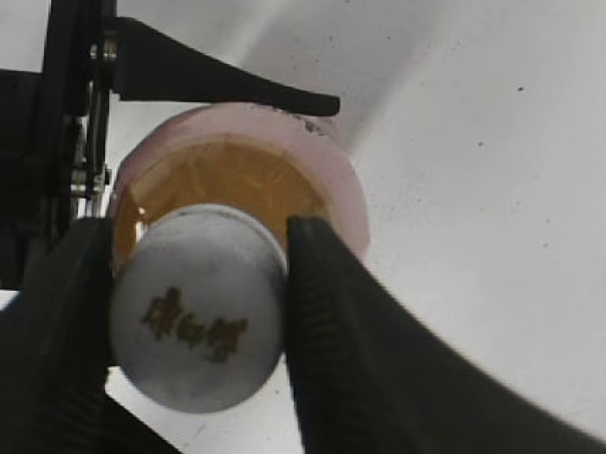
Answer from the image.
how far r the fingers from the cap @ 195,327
0.012 m.
